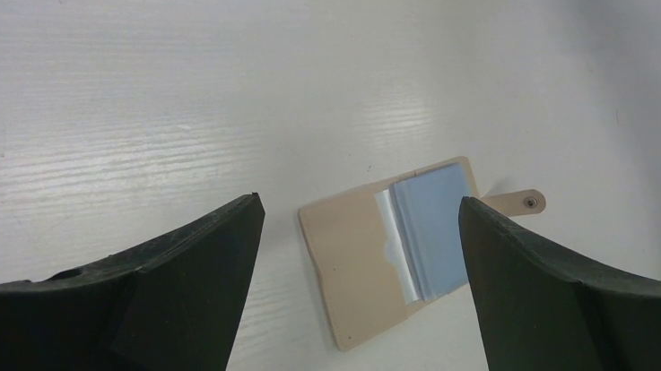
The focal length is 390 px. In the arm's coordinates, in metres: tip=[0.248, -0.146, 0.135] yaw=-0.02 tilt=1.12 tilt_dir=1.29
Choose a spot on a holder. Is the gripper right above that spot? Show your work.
Holder: at (352, 277)
Spot straight below the gripper: (279, 212)
Error right in the picture ≈ 0.054 m
Error up in the picture ≈ -0.046 m
Picture right, in the arm's axes = (cos(yaw), sin(yaw)) = (cos(-0.02), sin(-0.02)) = (1.000, -0.020)
Picture up, in the arm's axes = (-sin(yaw), cos(yaw)) = (0.020, 1.000)
Move = error right × picture right + error up × picture up = 0.054 × (1.000, -0.020) + (-0.046) × (0.020, 1.000) = (0.053, -0.047) m
New position = tip + move = (0.248, -0.146) + (0.053, -0.047) = (0.301, -0.193) m
Length of the move = √(0.053² + (-0.047)²) = 0.071 m
Lined up (within 0.02 m)? 0.071 ≥ 0.02, so no
